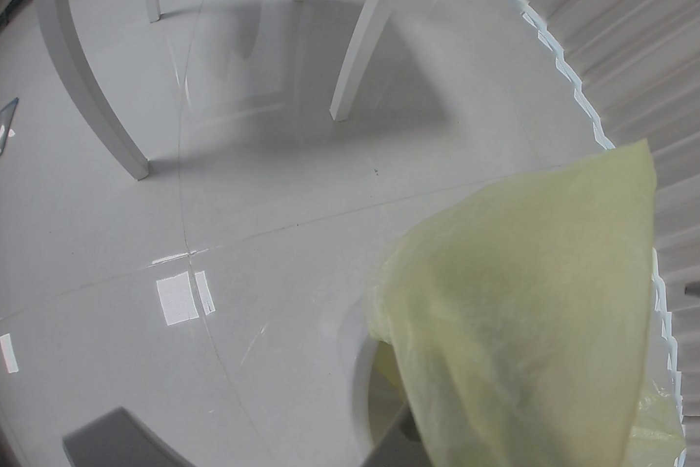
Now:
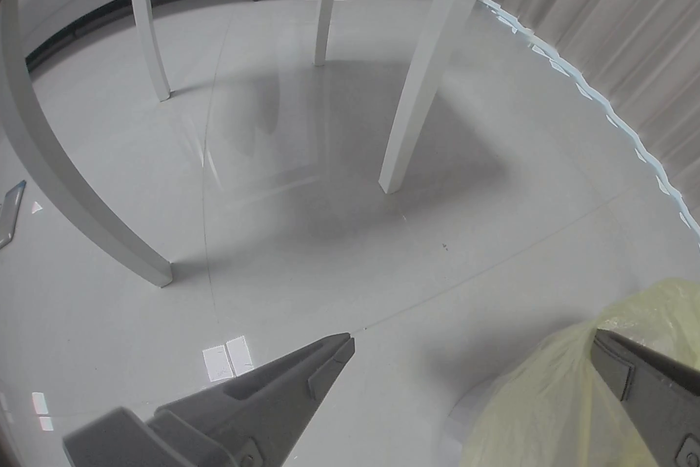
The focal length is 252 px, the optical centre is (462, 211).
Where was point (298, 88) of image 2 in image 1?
[276, 20]
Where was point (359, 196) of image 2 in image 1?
[311, 120]
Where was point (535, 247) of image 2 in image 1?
[460, 189]
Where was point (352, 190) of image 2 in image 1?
[306, 114]
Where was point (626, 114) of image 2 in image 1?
[592, 95]
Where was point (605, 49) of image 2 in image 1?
[590, 31]
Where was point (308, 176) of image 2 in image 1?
[271, 99]
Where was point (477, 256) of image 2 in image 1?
[403, 185]
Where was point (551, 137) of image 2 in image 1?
[507, 100]
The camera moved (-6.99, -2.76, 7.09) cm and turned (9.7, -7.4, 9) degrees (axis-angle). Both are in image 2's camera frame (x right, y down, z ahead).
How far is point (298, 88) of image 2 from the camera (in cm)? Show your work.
Match in image 1: (276, 20)
Lens distortion: too large to triangulate
Depth by eye ≈ 41.2 cm
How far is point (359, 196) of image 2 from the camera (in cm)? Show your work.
Match in image 1: (311, 120)
Lens distortion: too large to triangulate
Depth by eye ≈ 35.4 cm
